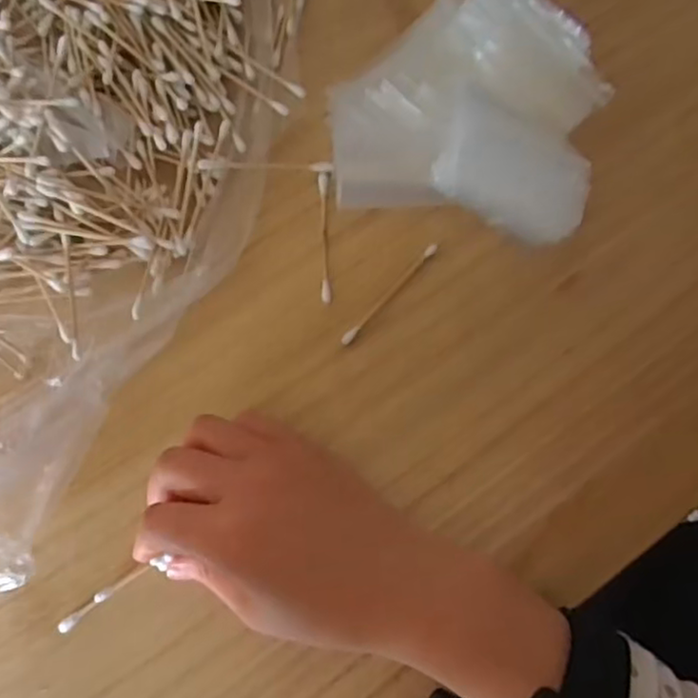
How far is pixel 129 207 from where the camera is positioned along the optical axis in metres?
0.356

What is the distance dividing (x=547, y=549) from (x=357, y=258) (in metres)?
0.173

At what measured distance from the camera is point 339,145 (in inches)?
13.88

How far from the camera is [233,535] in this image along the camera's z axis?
0.836 ft

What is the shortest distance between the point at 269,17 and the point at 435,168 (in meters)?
0.138

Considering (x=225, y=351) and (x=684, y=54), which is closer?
(x=225, y=351)

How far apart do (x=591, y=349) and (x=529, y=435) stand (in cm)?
5.6

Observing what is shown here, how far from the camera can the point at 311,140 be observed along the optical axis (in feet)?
1.213

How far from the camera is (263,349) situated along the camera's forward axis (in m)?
0.346

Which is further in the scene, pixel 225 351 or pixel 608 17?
pixel 608 17

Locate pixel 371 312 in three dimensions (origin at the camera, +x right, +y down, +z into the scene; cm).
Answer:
(1.2, -1.9, 34.8)

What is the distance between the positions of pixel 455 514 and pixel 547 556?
47mm

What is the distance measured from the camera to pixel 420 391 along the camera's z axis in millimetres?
341

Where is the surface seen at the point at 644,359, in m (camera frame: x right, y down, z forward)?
(0.151, 0.006, 0.345)

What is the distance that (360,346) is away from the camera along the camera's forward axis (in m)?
0.345

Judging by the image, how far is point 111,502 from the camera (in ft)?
1.084

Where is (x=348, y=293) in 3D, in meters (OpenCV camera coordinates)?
(0.000, -0.029, 0.350)

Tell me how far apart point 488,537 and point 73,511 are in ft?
0.665

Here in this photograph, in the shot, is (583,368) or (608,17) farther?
(608,17)

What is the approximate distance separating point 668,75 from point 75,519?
39.8cm

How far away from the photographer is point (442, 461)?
1.092 feet
